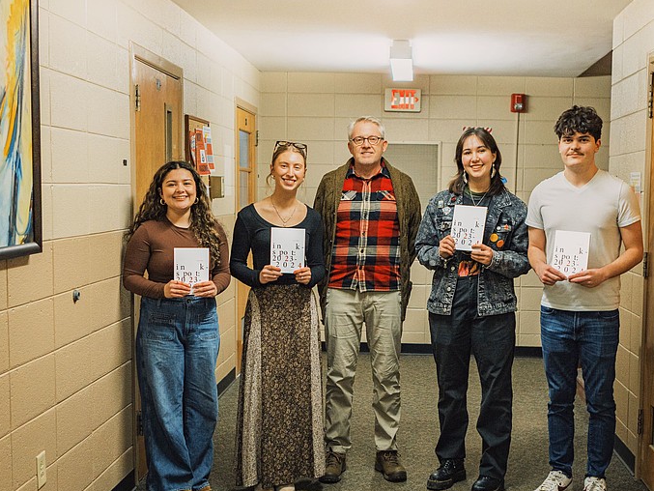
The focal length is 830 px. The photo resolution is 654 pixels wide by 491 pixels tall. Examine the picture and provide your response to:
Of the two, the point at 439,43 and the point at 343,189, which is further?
the point at 439,43

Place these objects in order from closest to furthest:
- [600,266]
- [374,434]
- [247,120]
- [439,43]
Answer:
[600,266]
[374,434]
[439,43]
[247,120]

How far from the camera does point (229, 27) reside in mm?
5201

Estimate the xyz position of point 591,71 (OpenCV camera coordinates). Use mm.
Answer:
(2249, -1483, 7006)

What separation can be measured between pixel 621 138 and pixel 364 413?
7.28ft

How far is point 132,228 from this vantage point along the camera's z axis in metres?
3.72

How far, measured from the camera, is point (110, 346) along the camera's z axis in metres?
3.55

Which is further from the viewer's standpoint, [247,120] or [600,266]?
[247,120]

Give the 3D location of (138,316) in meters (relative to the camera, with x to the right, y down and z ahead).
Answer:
(-0.85, 0.32, 3.86)

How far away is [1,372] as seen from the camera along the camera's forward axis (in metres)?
2.59

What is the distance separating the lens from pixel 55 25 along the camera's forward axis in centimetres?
303

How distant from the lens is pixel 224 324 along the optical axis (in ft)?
18.8

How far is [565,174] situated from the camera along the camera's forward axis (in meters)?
3.44

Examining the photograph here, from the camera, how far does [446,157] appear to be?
23.4 feet

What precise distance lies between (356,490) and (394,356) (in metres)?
0.63

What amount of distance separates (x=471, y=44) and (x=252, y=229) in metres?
2.66

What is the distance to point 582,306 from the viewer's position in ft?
10.9

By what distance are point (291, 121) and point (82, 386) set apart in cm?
436

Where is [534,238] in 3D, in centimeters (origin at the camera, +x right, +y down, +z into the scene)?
(89, -3, 354)

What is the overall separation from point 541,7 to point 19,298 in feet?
10.0

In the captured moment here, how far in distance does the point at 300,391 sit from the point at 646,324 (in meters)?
1.62

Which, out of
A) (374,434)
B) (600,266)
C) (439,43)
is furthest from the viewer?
(439,43)

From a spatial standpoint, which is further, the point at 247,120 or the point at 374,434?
the point at 247,120
